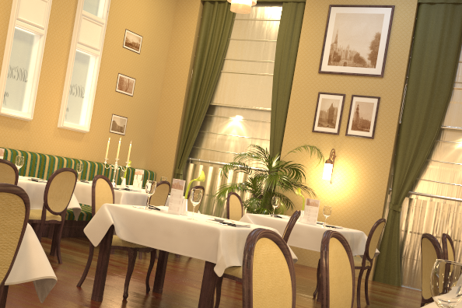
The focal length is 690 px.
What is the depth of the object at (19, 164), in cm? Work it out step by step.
Opposite edges: (21, 155), (19, 173)
Real span ≈ 17.7 cm
Apparent span = √((21 - 19)² + (173 - 155)²) = 18 px
Depth = focal length × real span / apparent span = 690 × 17.7 / 18 = 678.5 cm
